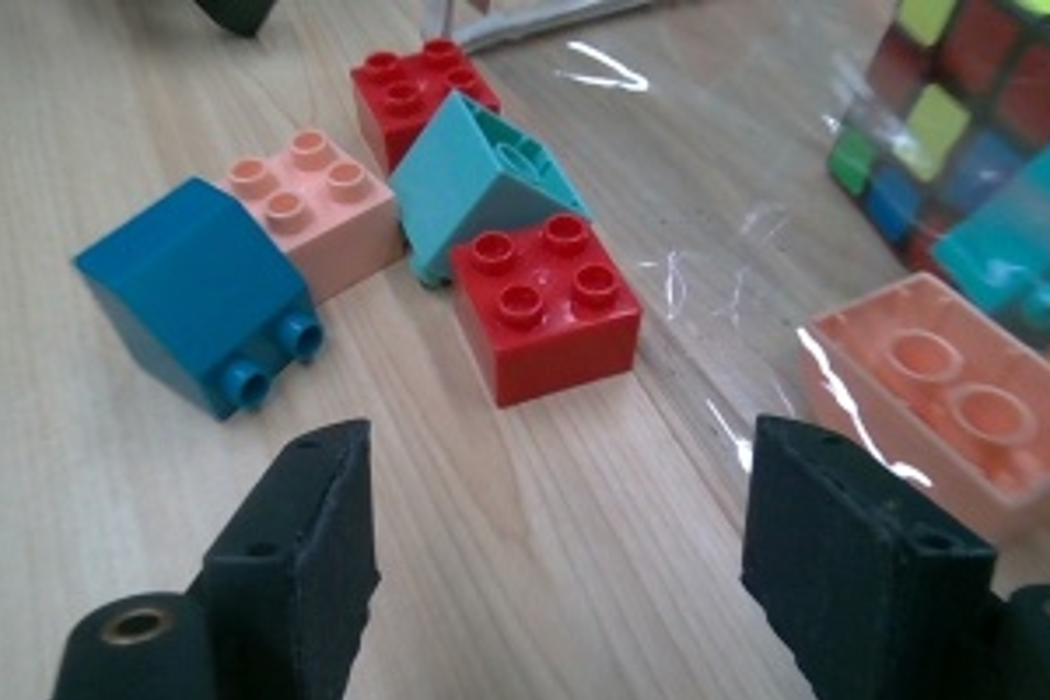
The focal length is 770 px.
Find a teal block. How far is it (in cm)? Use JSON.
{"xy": [484, 180], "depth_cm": 15.9}
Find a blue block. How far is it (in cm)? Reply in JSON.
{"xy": [201, 288], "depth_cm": 15.0}
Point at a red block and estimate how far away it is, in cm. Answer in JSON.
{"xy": [544, 302], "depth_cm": 15.0}
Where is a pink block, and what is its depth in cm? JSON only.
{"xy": [316, 208], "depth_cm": 17.1}
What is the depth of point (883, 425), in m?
0.138
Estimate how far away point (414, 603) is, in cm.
13.8
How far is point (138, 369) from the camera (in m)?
0.171
